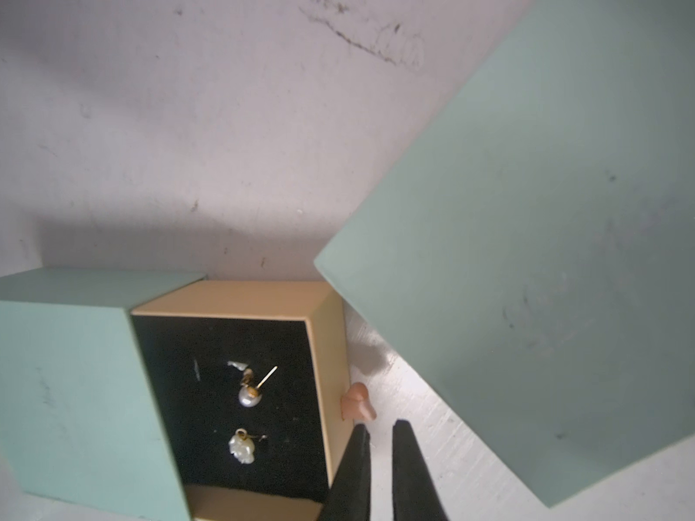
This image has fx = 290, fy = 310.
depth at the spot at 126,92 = 108 mm
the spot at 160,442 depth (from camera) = 113 mm
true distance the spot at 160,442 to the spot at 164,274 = 62 mm
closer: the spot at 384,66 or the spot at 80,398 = The spot at 384,66
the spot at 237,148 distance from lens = 105 mm
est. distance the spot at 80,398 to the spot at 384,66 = 158 mm
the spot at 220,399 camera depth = 134 mm
